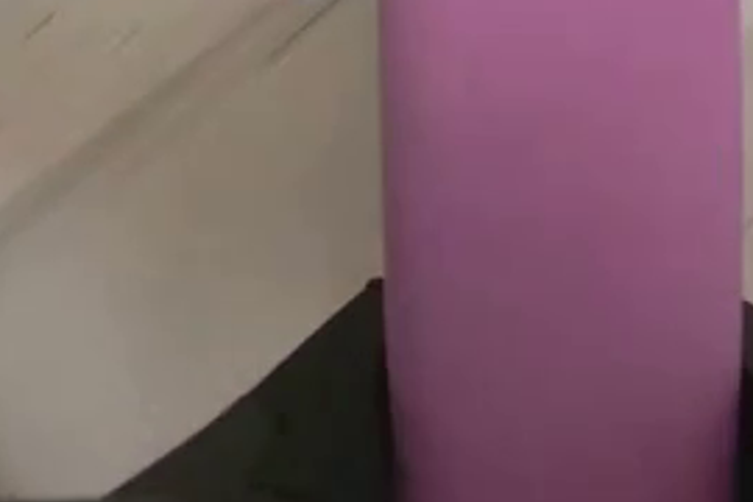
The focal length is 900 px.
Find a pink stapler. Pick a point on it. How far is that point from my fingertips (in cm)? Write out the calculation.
Where the fingertips would meet: pixel (534, 315), depth ≈ 10.9 cm
Pink stapler: pixel (545, 129), depth ≈ 7.8 cm
Ahead = object depth − fingertip depth = 7.8 − 10.9 = -3.1 cm
Right of the fingertips ≈ -0.2 cm
Down from the fingertips ≈ -2.1 cm
Straight-line distance = √(ahead² + right² + down²) = √((-3.1)² + (-0.2)² + (-2.1)²) = 3.7 cm
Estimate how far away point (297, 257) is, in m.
0.154
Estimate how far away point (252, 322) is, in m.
0.155
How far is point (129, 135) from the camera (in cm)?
15.2
